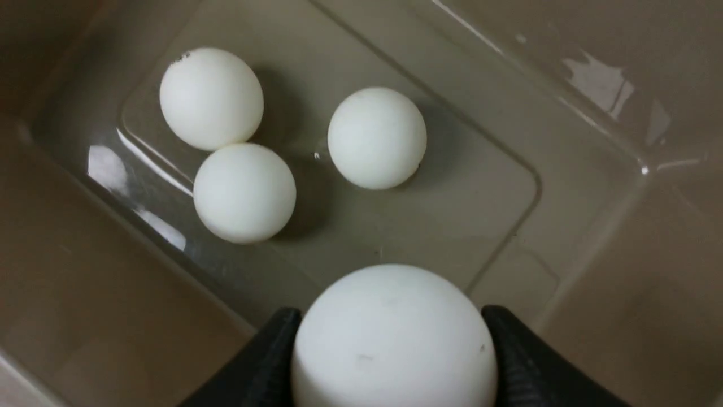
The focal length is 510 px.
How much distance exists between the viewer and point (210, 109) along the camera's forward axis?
0.182 meters

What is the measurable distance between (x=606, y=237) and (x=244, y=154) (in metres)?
0.156

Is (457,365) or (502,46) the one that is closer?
(457,365)

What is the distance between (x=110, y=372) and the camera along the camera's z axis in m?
0.151

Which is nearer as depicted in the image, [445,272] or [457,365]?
[457,365]

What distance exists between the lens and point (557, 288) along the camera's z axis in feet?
0.738

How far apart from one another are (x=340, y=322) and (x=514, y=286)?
14.8 centimetres

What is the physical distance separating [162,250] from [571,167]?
18.5 cm

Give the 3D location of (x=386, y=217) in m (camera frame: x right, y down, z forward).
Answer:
(0.006, 0.002, 0.229)

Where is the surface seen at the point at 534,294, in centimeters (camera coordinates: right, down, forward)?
(7.0, 3.6, 22.4)

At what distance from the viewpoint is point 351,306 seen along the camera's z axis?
97 millimetres

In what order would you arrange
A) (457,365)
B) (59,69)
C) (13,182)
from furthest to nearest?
(59,69) > (13,182) > (457,365)

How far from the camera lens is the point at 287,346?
0.099 metres

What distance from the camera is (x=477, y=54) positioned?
230 mm

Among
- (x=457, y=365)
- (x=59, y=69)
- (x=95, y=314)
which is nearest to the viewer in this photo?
(x=457, y=365)

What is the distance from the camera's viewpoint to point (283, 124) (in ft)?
0.757

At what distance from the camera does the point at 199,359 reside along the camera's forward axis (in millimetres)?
181

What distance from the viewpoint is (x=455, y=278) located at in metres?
0.227

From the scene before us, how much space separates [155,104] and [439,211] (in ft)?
0.445

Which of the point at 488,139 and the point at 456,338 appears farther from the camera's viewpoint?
the point at 488,139

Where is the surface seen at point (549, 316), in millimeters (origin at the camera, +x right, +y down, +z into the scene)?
(76, 44, 221)

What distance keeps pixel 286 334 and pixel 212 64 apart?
11.5 centimetres

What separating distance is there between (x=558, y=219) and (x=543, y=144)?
3.4 cm
